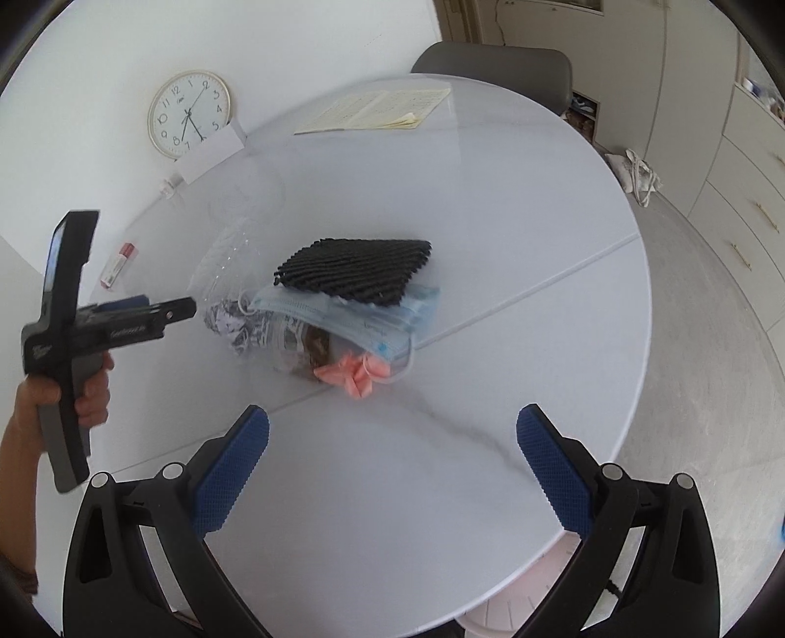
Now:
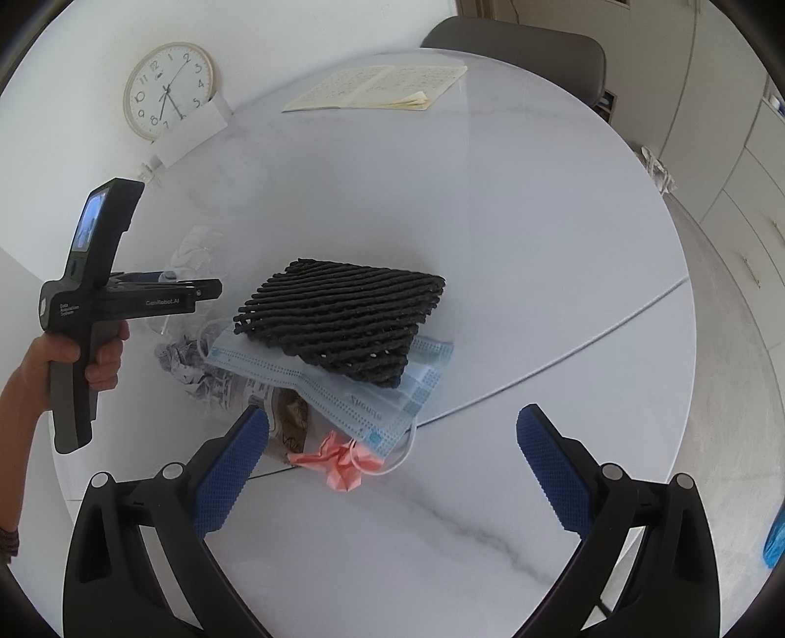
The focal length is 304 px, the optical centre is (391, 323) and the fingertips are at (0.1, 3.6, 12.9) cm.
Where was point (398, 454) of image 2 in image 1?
[401, 361]
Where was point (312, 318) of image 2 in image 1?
[334, 268]
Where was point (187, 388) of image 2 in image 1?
[228, 337]
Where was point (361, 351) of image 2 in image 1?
[369, 291]
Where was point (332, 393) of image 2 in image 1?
[348, 321]
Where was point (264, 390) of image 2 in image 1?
[296, 325]
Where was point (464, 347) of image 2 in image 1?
[449, 290]
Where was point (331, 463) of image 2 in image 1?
[349, 373]
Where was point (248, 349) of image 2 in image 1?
[285, 294]
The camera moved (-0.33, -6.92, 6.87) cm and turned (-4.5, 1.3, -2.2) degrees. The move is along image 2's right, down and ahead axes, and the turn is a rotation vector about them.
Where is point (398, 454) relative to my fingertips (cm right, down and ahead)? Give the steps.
Match in image 1: (401, 361)
Lens distortion: too large to triangulate
Depth ≈ 19.3 cm
Right of the camera ≈ 0.5 cm
Down from the camera ≈ 8.9 cm
Offset = (right, down, depth) − fingertips = (0.5, 8.9, 19.3) − (0.1, 3.6, 12.9) = (0.4, 5.3, 6.4) cm
Between the fingers? no
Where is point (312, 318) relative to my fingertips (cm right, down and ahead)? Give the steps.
Match in image 1: (334, 268)
Lens distortion: small
Corrected for the turn = (334, 268) rotated by (4.5, -1.3, 2.2) degrees = (328, 240)
Parallax in y = 240 − 318 = -78 px
Pixels from centre = 240 − 323 = -83 px
Depth = (focal length × move down − pixels from centre × move ahead) / parallax = (304 × (-6.92) − (-83) × 6.87) / (-78) = (-2103.68 − (-570.21)) / (-78) = -1533.47 / (-78) = 19.7 cm
Right of the camera = (x − centre x) × depth / focal length = (312 − 391) × 19.7 / 304 = -5.1 cm
Down from the camera = (y − centre y) × depth / focal length = (318 − 323) × 19.7 / 304 = -0.3 cm
Offset = (right, down, depth) − fingertips = (-5.1, -0.3, 19.7) − (0.1, 3.6, 12.9) = (-5.2, -3.9, 6.8) cm
Between the fingers? no
